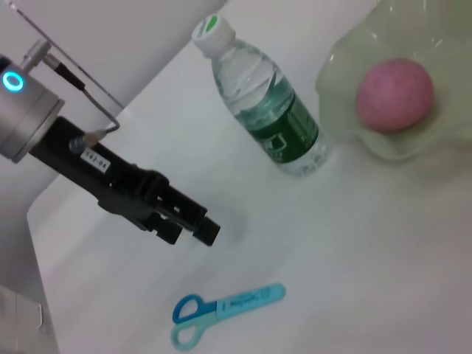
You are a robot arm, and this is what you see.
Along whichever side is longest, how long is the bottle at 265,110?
178 millimeters
